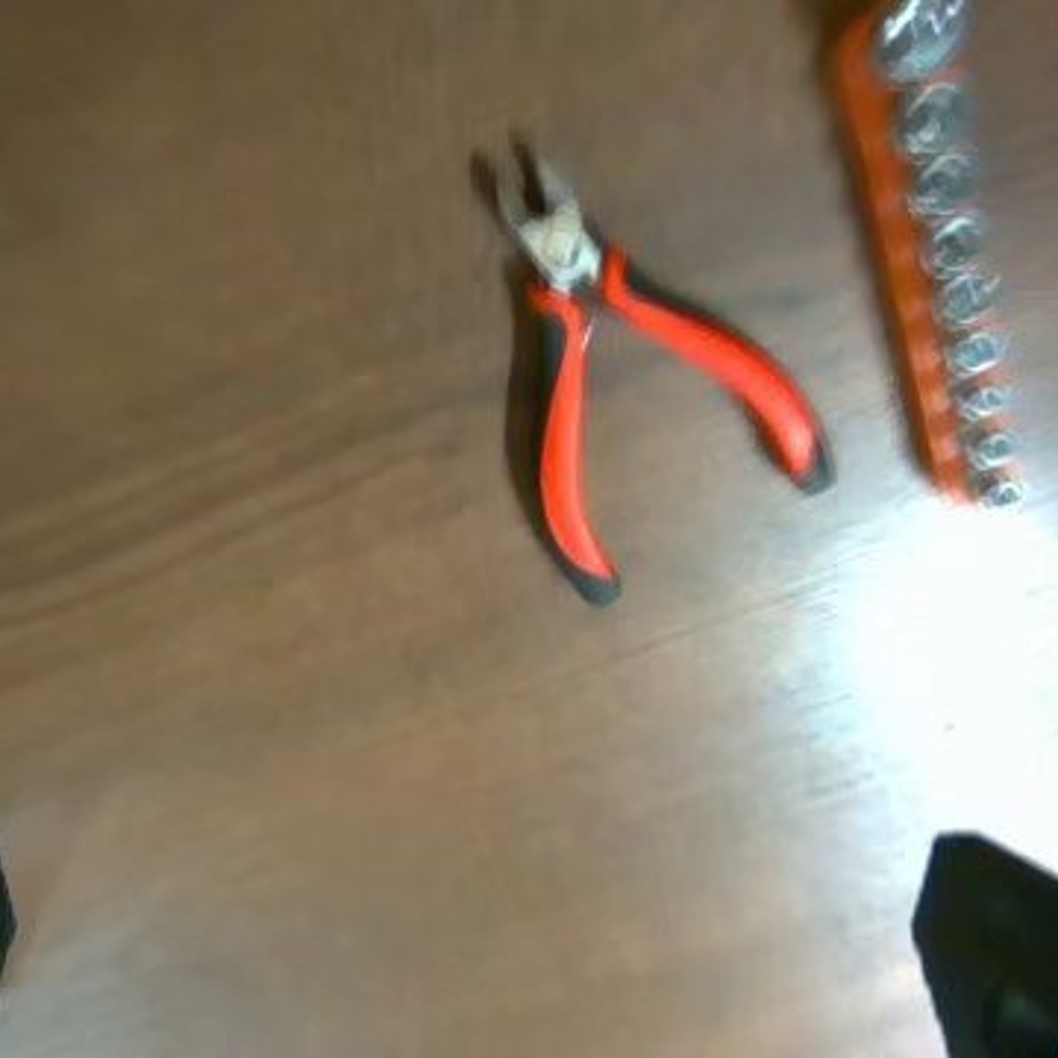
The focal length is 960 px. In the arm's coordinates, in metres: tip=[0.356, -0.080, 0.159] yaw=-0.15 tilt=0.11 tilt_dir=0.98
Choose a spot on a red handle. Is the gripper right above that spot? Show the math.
Red handle: at (680, 324)
Where the gripper would land: (427, 460)
Error right in the image ≈ 0.061 m
Error up in the image ≈ 0.034 m
Image right, in the arm's axes = (cos(yaw), sin(yaw)) = (cos(-0.15), sin(-0.15)) = (0.989, -0.149)
Image up, in the arm's axes = (-sin(yaw), cos(yaw)) = (0.149, 0.989)
Move = error right × image right + error up × image up = 0.061 × (0.989, -0.149) + 0.034 × (0.149, 0.989) = (0.065, 0.025) m
Goal = tip + move = (0.356, -0.080) + (0.065, 0.025) = (0.421, -0.055) m
Length of the move = √(0.065² + 0.025²) = 0.070 m
Lined up (within 0.02 m)? 0.070 ≥ 0.02, so no
